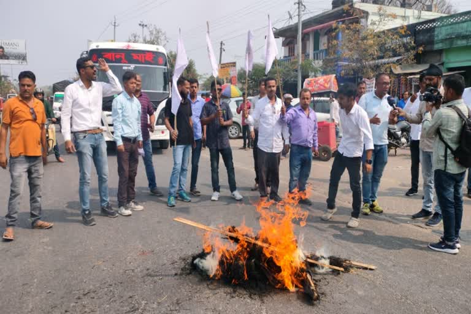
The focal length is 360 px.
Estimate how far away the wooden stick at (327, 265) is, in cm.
328.3
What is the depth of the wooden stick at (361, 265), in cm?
341.0
